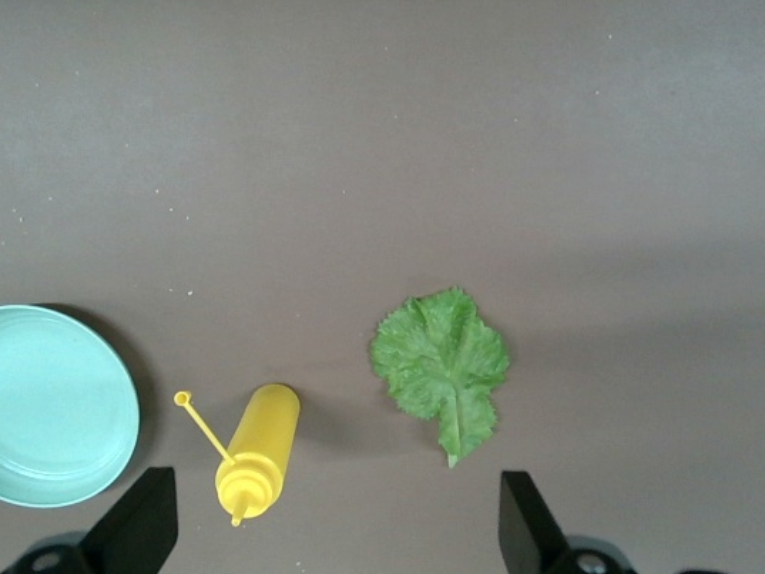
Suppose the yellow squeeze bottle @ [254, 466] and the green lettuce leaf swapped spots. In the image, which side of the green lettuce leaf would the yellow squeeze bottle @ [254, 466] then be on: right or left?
right
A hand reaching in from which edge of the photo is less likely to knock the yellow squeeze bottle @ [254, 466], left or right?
right
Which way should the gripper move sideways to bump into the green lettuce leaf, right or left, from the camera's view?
right
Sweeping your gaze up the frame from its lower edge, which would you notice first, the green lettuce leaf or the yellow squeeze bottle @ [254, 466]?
the yellow squeeze bottle
